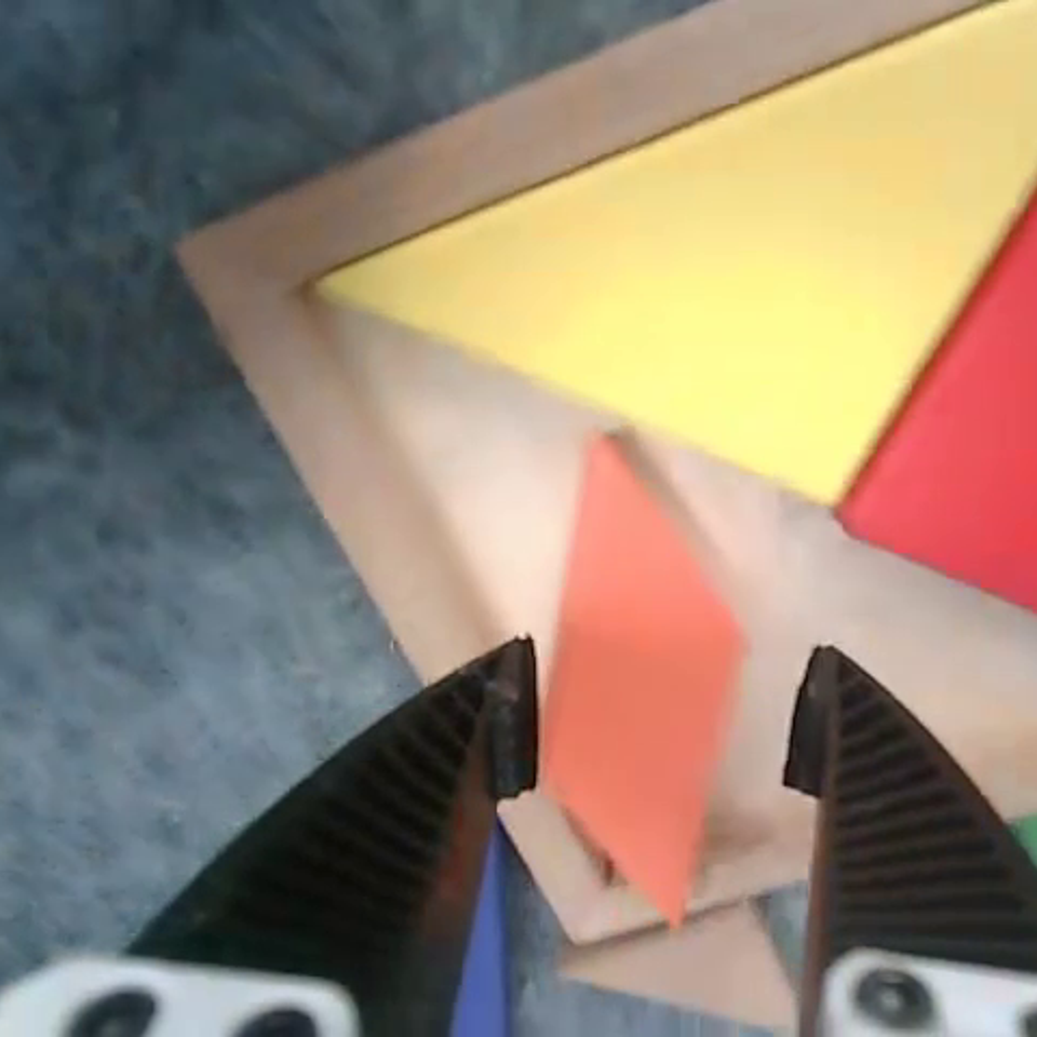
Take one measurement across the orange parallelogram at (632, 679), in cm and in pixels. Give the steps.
Actual size ≈ 2.8 cm
Endpoints: (552, 667), (736, 695)
Size in pixels = √((736 − 552)² + (695 − 667)²) = 186 px
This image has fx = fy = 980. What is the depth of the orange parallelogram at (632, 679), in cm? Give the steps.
Depth = focal length × actual size ÷ size in pixels = 980 × 2.8 ÷ 186 = 14.8 cm
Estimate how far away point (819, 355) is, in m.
0.121
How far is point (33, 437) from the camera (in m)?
0.138
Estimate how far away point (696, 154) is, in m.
0.111
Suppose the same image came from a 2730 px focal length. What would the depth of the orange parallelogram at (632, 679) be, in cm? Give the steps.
Depth = focal length × actual size ÷ size in pixels = 2730 × 2.8 ÷ 186 = 41.1 cm
